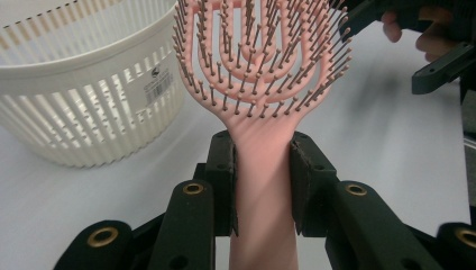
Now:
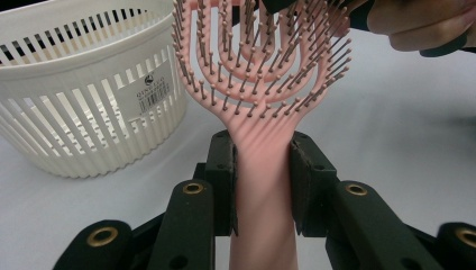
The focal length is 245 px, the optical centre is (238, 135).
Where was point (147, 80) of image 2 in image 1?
[153, 73]
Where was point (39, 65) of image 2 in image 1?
[54, 64]
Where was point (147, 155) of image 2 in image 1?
[150, 143]
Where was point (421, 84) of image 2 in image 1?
[405, 74]
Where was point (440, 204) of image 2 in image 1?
[416, 186]
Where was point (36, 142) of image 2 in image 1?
[43, 134]
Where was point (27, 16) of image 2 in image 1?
out of view
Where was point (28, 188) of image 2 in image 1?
[34, 177]
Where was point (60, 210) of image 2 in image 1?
[70, 199]
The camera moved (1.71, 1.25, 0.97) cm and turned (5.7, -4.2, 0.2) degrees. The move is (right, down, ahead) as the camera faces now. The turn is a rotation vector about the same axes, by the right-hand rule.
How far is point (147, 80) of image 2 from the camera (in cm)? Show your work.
In image 1: (153, 73)
Lens distortion: small
With the camera's turn undone = (153, 73) rotated by (-5.7, 4.2, -0.2) degrees = (174, 100)
Parallax in x = 174 - 147 = 27 px
Pixels from centre = 174 - 238 = -64 px
Depth = (focal length * move right - pixels from centre * move ahead) / parallax = (245 * 1.71 - (-64) * 0.97) / 27 = (418.95 - (-62.08)) / 27 = 481.03 / 27 = 17.8 cm
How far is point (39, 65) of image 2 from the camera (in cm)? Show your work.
In image 1: (54, 64)
Lens distortion: small
With the camera's turn undone = (54, 64) rotated by (-5.7, 4.2, -0.2) degrees = (84, 93)
Parallax in x = 84 - 39 = 45 px
Pixels from centre = 84 - 238 = -154 px
Depth = (focal length * move right - pixels from centre * move ahead) / parallax = (245 * 1.71 - (-154) * 0.97) / 45 = (418.95 - (-149.38)) / 45 = 568.33 / 45 = 12.6 cm
